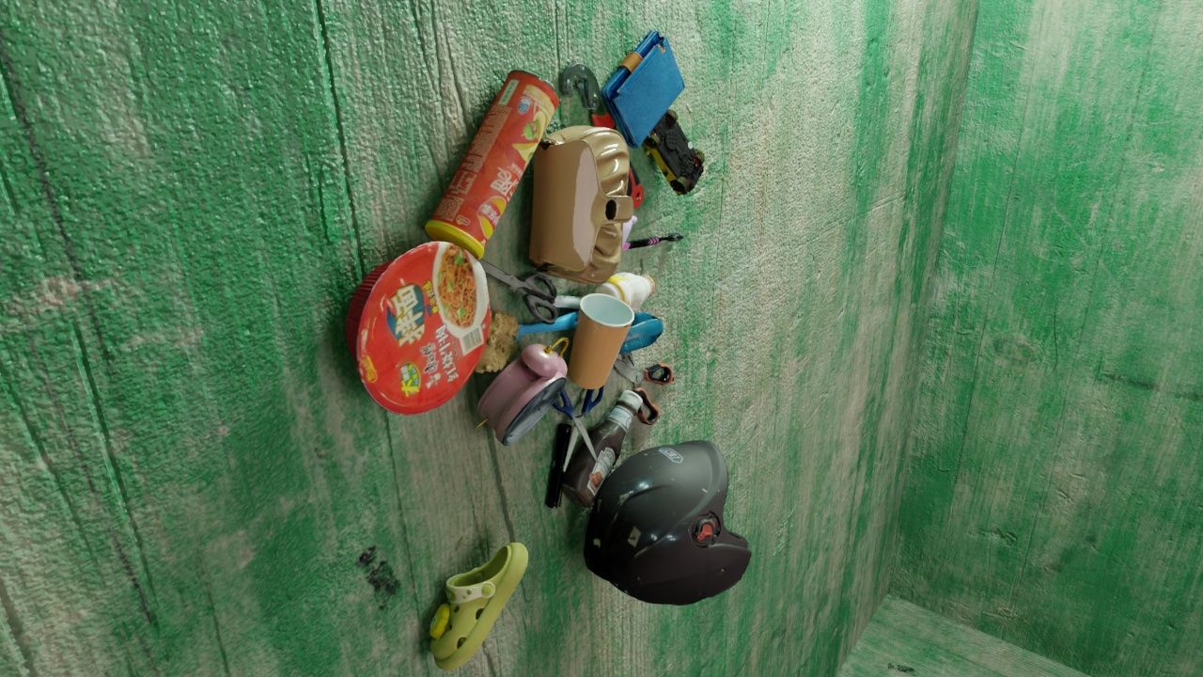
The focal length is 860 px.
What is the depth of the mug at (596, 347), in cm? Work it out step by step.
Opposite edges: (613, 296), (575, 384)
Actual size across the line of sight ≈ 13.6 cm
Size in the image = √((613 − 575)² + (384 − 296)²) = 96 px
Depth = focal length × actual size / size in the image = 860 × 13.6 / 96 = 121.8 cm
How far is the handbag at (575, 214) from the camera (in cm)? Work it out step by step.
Opposite edges: (586, 125), (579, 282)
Actual size across the line of sight ≈ 20.3 cm
Size in the image = √((586 − 579)² + (282 − 125)²) = 157 px
Depth = focal length × actual size / size in the image = 860 × 20.3 / 157 = 111.2 cm
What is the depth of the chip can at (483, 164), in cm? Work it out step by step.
Opposite edges: (536, 76), (452, 243)
Actual size across the line of sight ≈ 21.3 cm
Size in the image = √((536 − 452)² + (243 − 76)²) = 187 px
Depth = focal length × actual size / size in the image = 860 × 21.3 / 187 = 98.0 cm
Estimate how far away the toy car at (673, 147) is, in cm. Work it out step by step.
Opposite edges: (655, 126), (696, 184)
Actual size across the line of sight ≈ 10.8 cm
Size in the image = √((696 − 655)² + (184 − 126)²) = 71 px
Depth = focal length × actual size / size in the image = 860 × 10.8 / 71 = 130.8 cm
